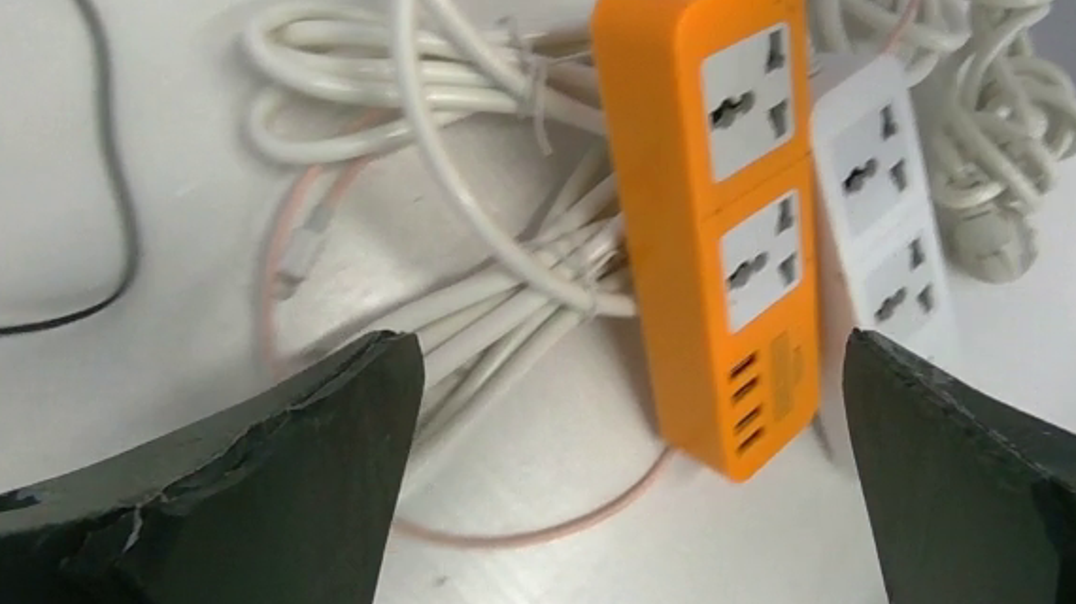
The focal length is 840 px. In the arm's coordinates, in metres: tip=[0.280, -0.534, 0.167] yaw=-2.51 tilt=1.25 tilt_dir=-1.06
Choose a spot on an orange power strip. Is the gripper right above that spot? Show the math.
Orange power strip: at (699, 42)
Spot straight below the gripper: (466, 436)
Error right in the image ≈ 0.027 m
Error up in the image ≈ 0.077 m
Image right, in the arm's axes = (cos(yaw), sin(yaw)) = (cos(-2.51), sin(-2.51)) = (-0.807, -0.590)
Image up, in the arm's axes = (-sin(yaw), cos(yaw)) = (0.590, -0.807)
Move = error right × image right + error up × image up = 0.027 × (-0.807, -0.590) + 0.077 × (0.590, -0.807) = (0.024, -0.078) m
Goal = tip + move = (0.280, -0.534) + (0.024, -0.078) = (0.304, -0.612) m
Length of the move = √(0.024² + (-0.078)²) = 0.082 m
Lined up (within 0.02 m)? 0.082 ≥ 0.02, so no
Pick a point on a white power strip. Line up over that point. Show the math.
White power strip: at (882, 268)
Spot straight below the gripper: (466, 436)
Error right in the image ≈ 0.118 m
Error up in the image ≈ 0.049 m
Image right, in the arm's axes = (cos(yaw), sin(yaw)) = (cos(-2.51), sin(-2.51)) = (-0.807, -0.590)
Image up, in the arm's axes = (-sin(yaw), cos(yaw)) = (0.590, -0.807)
Move = error right × image right + error up × image up = 0.118 × (-0.807, -0.590) + 0.049 × (0.590, -0.807) = (-0.066, -0.109) m
Goal = tip + move = (0.280, -0.534) + (-0.066, -0.109) = (0.214, -0.643) m
Length of the move = √((-0.066)² + (-0.109)²) = 0.127 m
Lined up before moving (within 0.02 m)? 0.127 ≥ 0.02, so no
